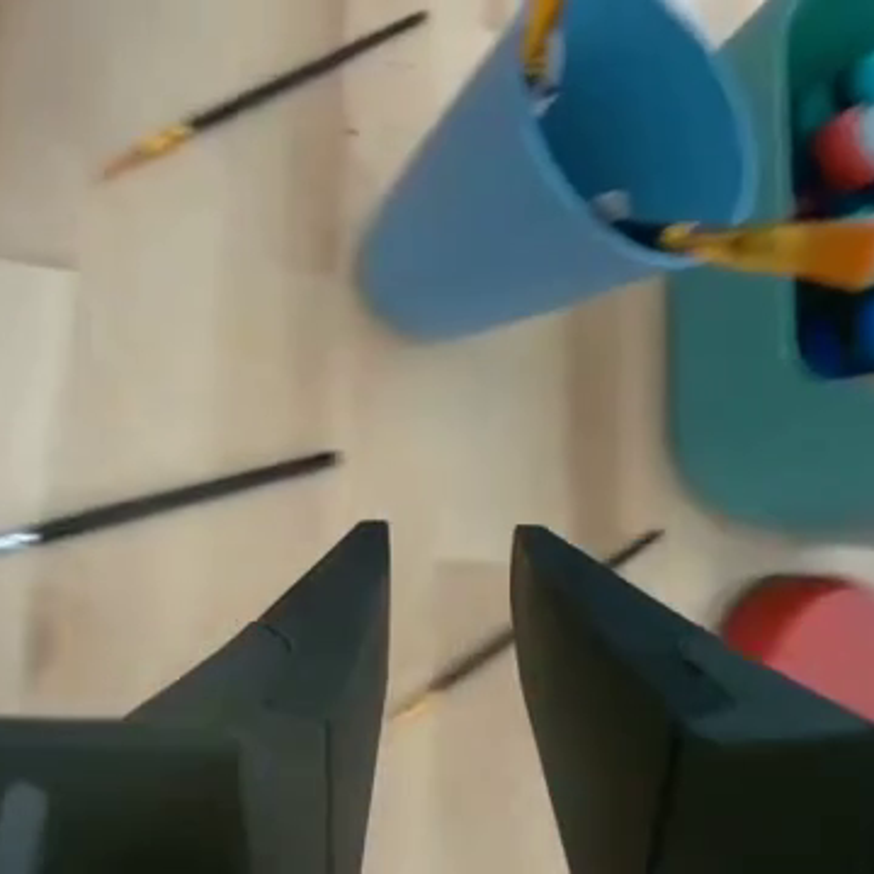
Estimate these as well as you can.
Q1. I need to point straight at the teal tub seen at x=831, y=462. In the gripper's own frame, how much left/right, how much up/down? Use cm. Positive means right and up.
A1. (15.4, -5.3)

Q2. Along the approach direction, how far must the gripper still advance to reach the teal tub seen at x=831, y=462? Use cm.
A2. 17.3

